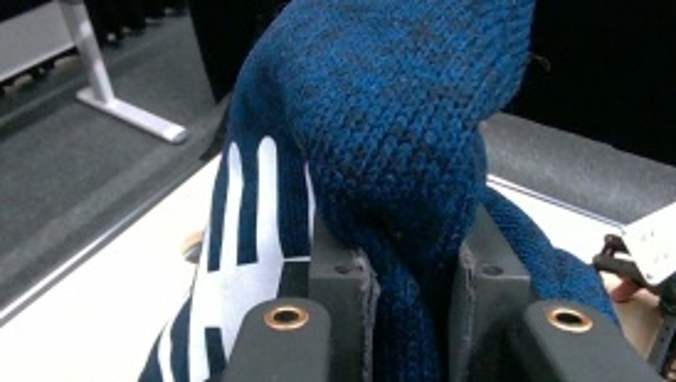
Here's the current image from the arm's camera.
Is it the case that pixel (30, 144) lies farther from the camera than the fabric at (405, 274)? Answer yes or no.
Yes.
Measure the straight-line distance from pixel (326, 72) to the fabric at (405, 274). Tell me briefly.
My estimate is 1.4 inches.
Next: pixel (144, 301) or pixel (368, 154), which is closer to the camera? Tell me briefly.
Looks like pixel (368, 154).
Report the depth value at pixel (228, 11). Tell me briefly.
The camera is 61.0 inches from pixel (228, 11).
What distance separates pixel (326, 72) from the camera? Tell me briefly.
Maybe 3.5 inches.
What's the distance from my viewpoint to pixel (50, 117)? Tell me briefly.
I'd estimate 76.2 inches.
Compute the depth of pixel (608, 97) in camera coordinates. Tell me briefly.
Its depth is about 40.1 inches.
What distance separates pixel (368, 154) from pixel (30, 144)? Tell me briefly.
approx 80.3 inches
